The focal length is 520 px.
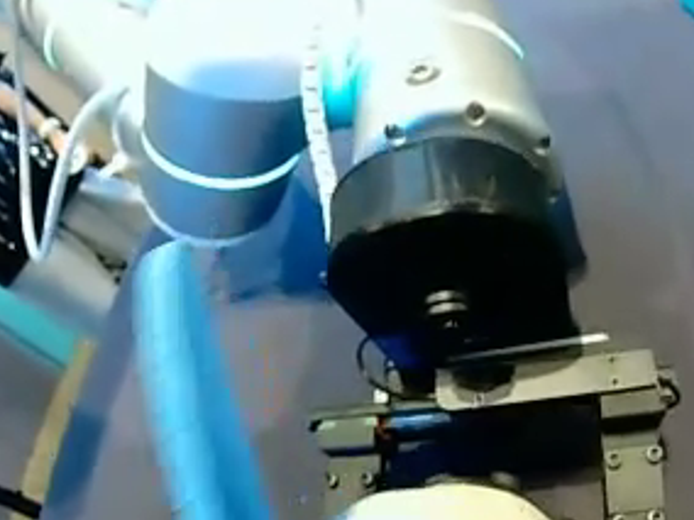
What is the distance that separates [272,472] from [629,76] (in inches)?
15.18

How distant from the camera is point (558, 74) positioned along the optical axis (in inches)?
15.24

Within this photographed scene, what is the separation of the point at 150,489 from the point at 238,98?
0.820 ft

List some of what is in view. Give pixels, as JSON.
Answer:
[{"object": "insole", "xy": [213, 487]}]

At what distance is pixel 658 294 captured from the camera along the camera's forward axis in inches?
8.74

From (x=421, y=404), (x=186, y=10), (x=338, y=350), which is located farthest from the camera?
(x=338, y=350)

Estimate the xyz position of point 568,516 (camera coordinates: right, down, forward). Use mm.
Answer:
(93, 96, 175)

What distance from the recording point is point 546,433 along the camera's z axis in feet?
0.669

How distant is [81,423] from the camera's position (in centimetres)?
39.3

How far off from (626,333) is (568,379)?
0.307 ft

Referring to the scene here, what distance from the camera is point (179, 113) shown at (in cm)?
25.3

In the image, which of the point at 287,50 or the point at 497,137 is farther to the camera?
the point at 287,50

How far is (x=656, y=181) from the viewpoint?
26.8 centimetres

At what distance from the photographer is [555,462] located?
0.634 feet

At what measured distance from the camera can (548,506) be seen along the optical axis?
18.2 cm

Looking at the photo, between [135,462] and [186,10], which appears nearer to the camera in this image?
[186,10]

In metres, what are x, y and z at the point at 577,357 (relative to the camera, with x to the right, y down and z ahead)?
(0.075, 0.027, 0.152)

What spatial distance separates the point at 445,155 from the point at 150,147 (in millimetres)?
214
